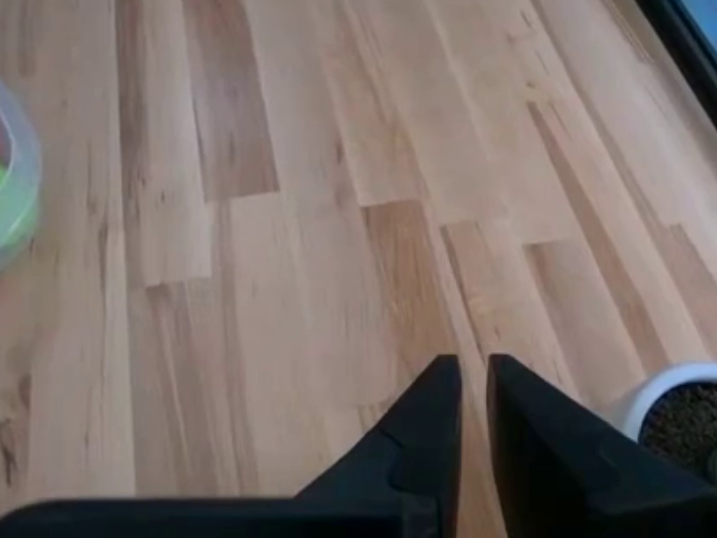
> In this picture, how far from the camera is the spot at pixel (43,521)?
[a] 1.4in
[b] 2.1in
[a] 1.4in
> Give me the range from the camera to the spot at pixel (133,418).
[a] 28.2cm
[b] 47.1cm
[a] 28.2cm
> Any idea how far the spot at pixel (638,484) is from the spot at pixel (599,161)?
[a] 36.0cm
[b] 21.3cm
[a] 36.0cm
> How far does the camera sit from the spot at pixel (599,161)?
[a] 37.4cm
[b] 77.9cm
[a] 37.4cm
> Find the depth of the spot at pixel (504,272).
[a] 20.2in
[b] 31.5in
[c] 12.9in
[c] 12.9in
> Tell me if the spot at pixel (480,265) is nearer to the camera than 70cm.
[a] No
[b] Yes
[b] Yes
